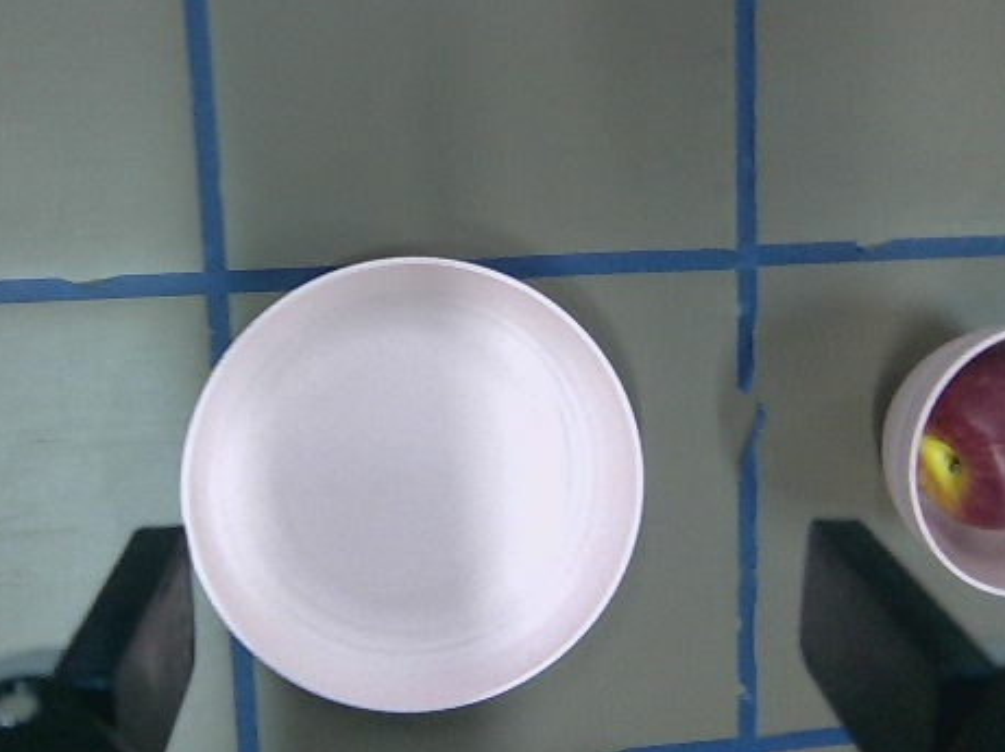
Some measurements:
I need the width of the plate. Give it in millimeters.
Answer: 194 mm
